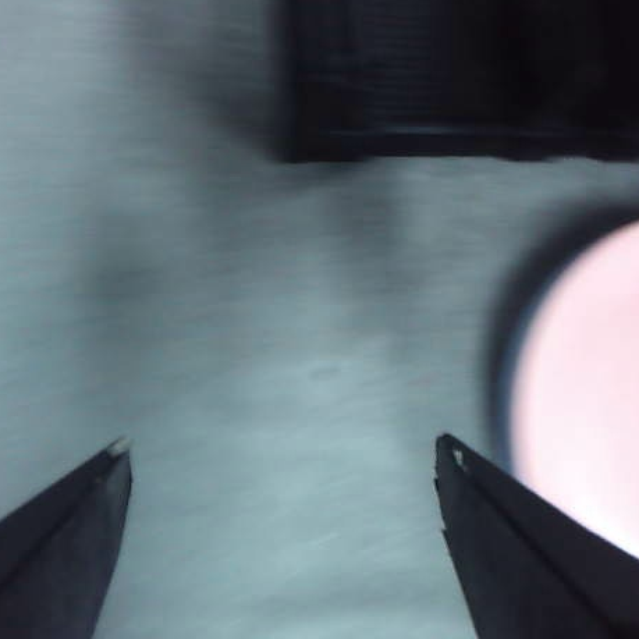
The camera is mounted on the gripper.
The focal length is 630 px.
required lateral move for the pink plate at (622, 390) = right
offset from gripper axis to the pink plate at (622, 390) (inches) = 6.2 right, 2.8 down
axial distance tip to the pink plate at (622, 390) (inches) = 6.3
